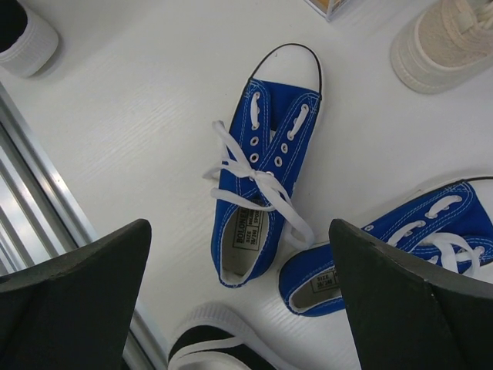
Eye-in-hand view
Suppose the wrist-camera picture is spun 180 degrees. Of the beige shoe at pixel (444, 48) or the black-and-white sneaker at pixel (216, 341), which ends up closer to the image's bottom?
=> The beige shoe
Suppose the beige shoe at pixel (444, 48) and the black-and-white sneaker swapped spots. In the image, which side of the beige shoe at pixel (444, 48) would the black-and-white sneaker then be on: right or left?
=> Right
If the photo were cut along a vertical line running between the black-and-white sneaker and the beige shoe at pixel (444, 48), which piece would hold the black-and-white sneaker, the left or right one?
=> Left
